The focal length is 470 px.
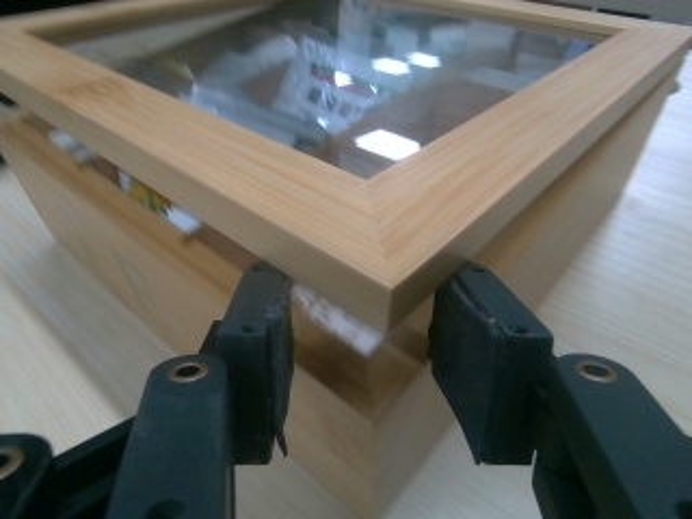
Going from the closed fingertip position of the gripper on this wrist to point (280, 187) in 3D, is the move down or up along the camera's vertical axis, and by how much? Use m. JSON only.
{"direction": "up", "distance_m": 0.021}

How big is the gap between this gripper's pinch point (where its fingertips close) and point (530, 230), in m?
0.060

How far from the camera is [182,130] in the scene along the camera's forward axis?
0.404 feet

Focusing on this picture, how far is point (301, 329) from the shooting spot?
9.8cm

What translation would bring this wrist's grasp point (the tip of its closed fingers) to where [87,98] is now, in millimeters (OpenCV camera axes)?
(-86, -59, 35)

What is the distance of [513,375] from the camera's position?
0.071 m

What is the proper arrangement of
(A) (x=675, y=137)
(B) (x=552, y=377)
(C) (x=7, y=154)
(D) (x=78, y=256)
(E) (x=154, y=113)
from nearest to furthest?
(B) (x=552, y=377) < (E) (x=154, y=113) < (C) (x=7, y=154) < (D) (x=78, y=256) < (A) (x=675, y=137)

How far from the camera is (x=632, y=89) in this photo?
0.168m

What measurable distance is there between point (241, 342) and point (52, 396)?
0.540 feet

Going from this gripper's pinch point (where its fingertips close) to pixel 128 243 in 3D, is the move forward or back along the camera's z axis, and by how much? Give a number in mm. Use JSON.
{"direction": "forward", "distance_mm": 45}

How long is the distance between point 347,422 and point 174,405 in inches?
1.66

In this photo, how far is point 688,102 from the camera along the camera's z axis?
0.343 meters

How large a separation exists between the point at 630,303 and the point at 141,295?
0.692ft

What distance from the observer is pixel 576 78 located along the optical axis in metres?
0.172

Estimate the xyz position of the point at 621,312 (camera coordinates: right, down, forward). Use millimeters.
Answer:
(120, 23, 211)

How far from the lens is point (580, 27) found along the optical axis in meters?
0.232

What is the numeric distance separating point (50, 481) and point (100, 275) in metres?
0.190

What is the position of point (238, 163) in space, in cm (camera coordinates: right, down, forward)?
(-2.4, -2.1, 10.4)

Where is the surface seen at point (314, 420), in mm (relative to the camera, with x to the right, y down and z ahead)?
(-7, 37, 107)

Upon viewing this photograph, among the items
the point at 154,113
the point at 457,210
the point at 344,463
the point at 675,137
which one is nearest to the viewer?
the point at 457,210

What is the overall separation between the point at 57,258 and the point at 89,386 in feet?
0.306

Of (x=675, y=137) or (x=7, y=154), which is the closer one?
(x=7, y=154)

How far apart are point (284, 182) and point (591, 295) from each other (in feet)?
0.580

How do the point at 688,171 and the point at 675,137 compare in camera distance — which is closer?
the point at 688,171

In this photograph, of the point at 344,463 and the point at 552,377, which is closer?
the point at 552,377

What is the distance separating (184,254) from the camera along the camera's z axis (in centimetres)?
13.4

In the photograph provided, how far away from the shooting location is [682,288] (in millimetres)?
221
